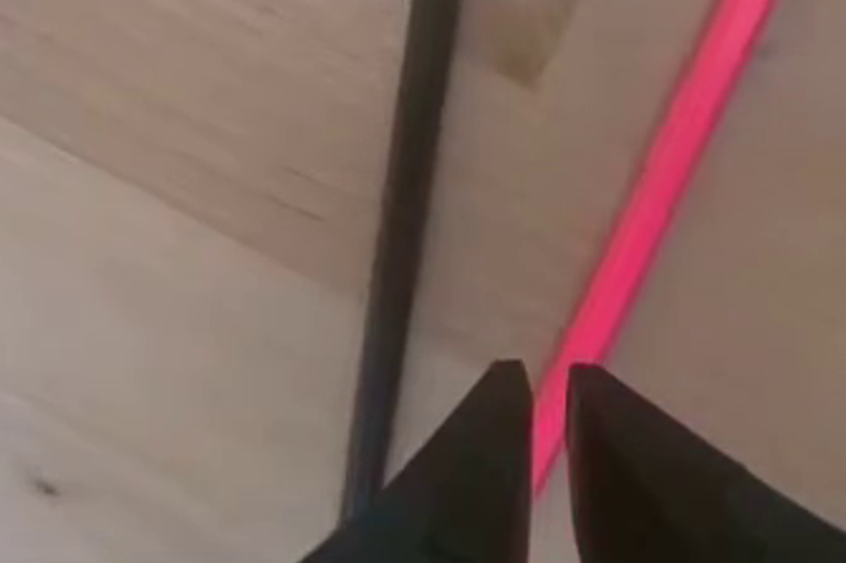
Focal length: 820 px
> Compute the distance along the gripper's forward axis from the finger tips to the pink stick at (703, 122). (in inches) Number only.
1.3
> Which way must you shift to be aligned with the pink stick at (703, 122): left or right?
right
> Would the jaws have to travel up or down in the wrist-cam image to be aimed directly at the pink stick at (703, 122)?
up
